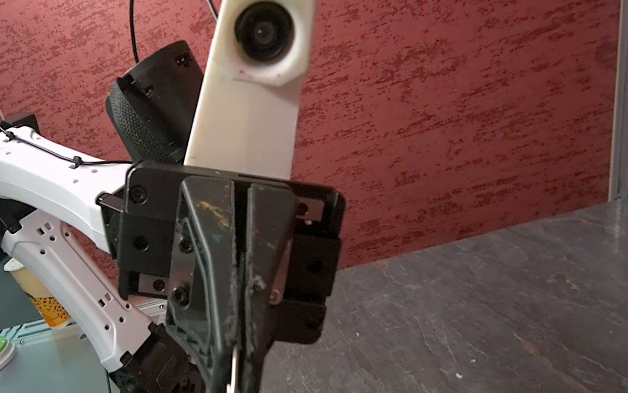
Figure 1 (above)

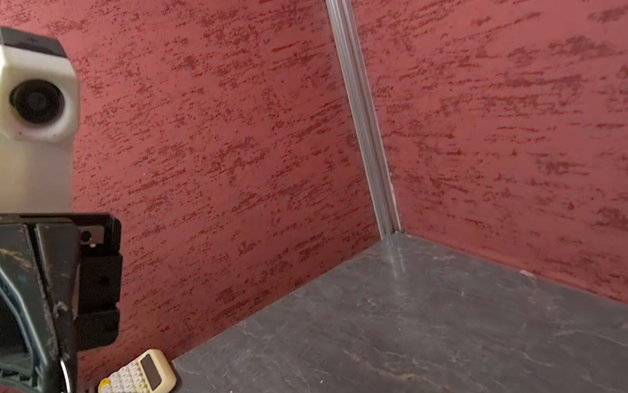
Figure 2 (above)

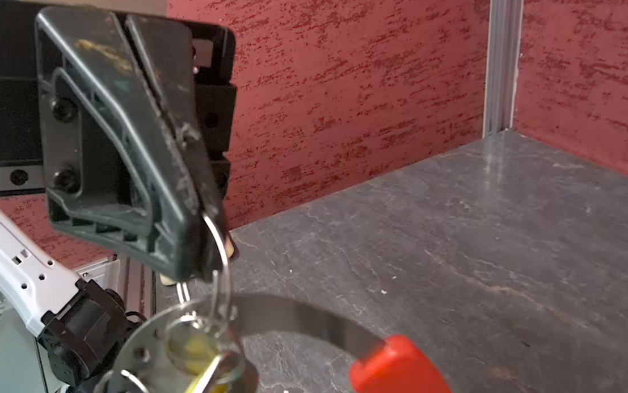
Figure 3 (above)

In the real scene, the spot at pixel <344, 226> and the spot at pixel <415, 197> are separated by 130 millimetres, point to point.
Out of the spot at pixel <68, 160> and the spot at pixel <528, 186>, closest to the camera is the spot at pixel <68, 160>.
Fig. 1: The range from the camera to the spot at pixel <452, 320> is 589 millimetres.
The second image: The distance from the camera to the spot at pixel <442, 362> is 572 millimetres.
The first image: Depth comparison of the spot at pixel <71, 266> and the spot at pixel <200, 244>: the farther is the spot at pixel <71, 266>.
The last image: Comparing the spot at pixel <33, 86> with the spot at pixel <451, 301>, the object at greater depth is the spot at pixel <451, 301>.
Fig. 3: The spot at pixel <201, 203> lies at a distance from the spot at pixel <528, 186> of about 699 millimetres.
